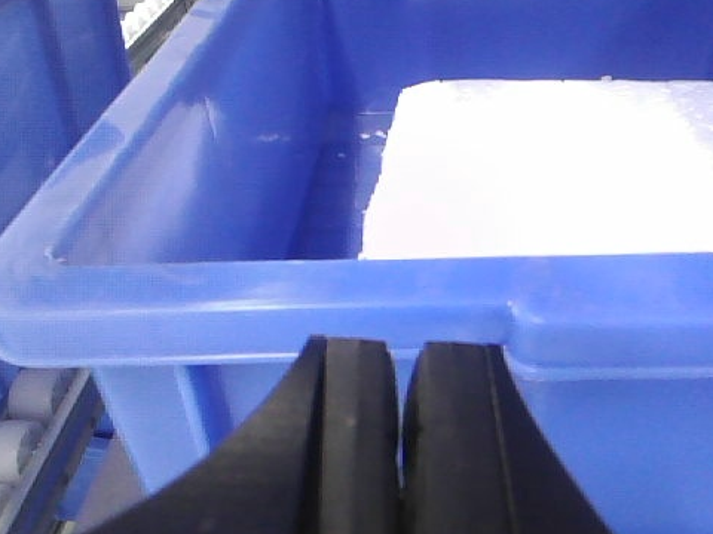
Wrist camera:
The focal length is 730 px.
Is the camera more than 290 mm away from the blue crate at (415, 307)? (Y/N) N.
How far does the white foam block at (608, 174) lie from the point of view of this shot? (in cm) Around 36.6 cm.
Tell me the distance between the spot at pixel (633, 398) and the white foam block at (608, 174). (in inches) Estimated: 8.9 in.
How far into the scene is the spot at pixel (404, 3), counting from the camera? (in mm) I'd say 557 mm.
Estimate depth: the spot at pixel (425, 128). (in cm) The camera is 41.4 cm from the spot at pixel (425, 128).
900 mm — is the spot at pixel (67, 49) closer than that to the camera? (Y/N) Y.
